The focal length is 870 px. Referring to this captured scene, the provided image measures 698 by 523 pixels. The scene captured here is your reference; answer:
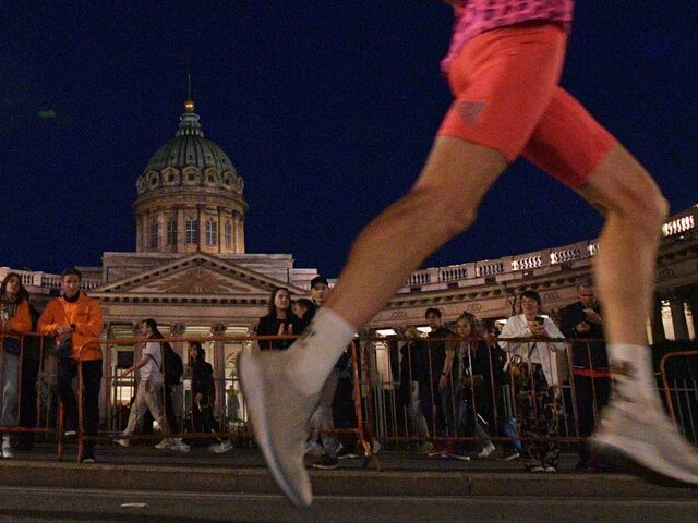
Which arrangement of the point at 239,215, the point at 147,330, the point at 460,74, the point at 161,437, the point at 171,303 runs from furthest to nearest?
the point at 239,215 > the point at 171,303 > the point at 147,330 > the point at 161,437 > the point at 460,74

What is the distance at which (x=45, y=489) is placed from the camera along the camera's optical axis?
4701 mm

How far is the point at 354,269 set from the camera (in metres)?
1.93

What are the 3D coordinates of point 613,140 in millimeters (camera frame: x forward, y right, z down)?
(2465, 741, -346)

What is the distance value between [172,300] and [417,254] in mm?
51526

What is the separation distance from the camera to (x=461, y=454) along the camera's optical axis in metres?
10.1

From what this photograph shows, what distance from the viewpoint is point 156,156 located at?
2933 inches

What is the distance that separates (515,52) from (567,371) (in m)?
8.11

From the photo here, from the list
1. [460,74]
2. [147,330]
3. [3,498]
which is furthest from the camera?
[147,330]

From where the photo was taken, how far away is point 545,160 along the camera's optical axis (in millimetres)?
2350

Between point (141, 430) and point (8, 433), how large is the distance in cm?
423

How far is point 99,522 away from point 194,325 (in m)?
50.5

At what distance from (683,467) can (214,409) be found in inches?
418

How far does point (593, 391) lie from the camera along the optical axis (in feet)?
24.7

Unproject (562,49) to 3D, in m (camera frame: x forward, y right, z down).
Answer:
(2.19, 0.54, -0.54)

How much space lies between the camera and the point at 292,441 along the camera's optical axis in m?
1.83

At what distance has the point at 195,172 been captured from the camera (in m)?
71.2

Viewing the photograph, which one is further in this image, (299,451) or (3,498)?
(3,498)

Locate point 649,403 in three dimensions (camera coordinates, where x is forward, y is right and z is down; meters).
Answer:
(2.25, 0.75, 0.35)

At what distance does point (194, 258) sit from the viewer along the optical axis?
52.4 metres

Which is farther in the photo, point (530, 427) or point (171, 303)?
point (171, 303)

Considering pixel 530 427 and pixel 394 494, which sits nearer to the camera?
pixel 394 494

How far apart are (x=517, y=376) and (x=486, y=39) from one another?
7.22m
